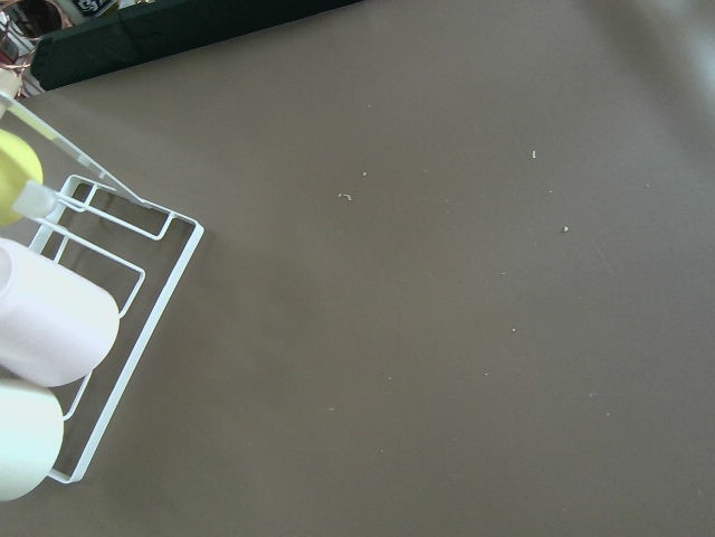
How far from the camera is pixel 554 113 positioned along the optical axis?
1.499ft

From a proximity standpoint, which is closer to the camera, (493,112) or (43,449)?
(43,449)

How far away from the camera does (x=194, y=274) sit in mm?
439

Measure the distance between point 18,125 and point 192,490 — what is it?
378 millimetres

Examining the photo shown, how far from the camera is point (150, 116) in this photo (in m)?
0.485

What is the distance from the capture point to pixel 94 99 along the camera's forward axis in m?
0.495

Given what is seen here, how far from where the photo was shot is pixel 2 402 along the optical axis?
11.69 inches

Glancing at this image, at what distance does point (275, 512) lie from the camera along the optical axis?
38.4 centimetres

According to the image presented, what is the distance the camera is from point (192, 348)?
421mm

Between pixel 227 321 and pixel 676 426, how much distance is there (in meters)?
0.352

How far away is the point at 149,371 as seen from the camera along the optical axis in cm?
41.8

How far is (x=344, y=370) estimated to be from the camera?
0.409 metres

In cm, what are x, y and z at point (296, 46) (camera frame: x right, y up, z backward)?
(-5.8, 21.4, -49.4)

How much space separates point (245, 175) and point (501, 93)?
24.0 cm

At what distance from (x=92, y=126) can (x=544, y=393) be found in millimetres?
461

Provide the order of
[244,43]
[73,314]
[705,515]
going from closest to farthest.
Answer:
1. [73,314]
2. [705,515]
3. [244,43]

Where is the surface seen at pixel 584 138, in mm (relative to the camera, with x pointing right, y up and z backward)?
(196, 115, -448)

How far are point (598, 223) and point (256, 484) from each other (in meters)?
0.341

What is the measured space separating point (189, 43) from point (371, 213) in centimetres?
24.7

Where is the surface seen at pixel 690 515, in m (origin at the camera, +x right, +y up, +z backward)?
(0.236, -0.173, -0.365)

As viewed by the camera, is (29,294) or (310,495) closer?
(29,294)

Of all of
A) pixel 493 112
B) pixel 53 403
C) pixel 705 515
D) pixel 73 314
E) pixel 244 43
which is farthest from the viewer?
pixel 244 43

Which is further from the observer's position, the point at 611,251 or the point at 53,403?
the point at 611,251
